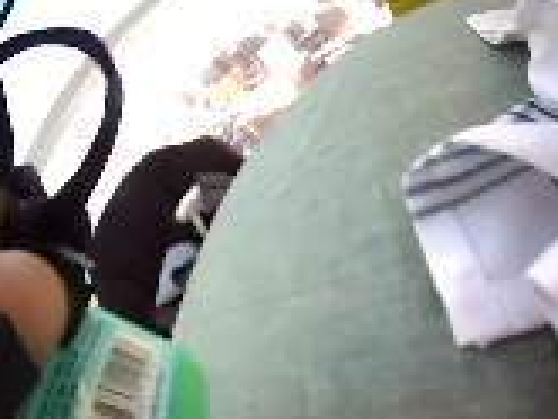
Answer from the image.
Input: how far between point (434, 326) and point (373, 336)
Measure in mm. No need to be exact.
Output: 27 millimeters.
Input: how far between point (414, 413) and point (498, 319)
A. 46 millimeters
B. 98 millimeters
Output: A
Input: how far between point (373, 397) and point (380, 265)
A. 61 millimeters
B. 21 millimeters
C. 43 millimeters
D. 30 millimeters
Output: A
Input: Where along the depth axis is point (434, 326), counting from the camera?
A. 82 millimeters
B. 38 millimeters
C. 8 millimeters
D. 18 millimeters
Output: A
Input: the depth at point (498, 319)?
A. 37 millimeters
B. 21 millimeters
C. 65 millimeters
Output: C
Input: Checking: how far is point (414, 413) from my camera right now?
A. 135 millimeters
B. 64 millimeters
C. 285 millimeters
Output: B
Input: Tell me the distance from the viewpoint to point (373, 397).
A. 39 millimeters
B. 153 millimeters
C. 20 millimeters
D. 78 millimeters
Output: D
